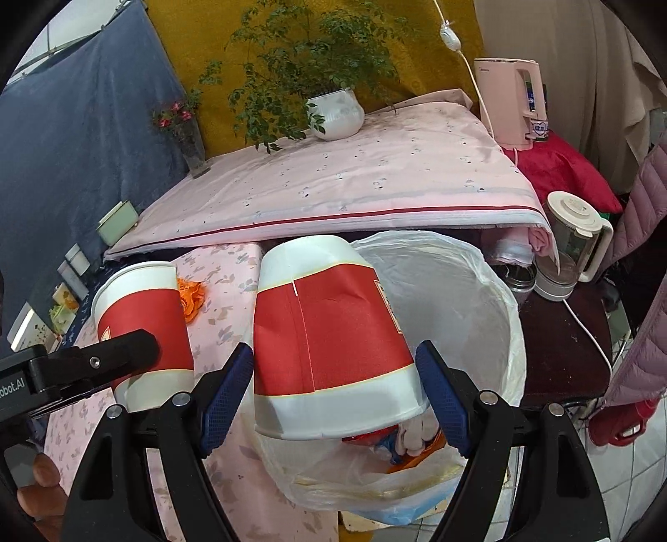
So how far away from us is the surface at x=512, y=198 in this picture?
=> 24.2 centimeters
Distance, the surface at x=458, y=76 to the surface at x=493, y=314?
=> 77.4 centimeters
Give me the depth of the surface at x=458, y=76.
=> 53.9 centimeters
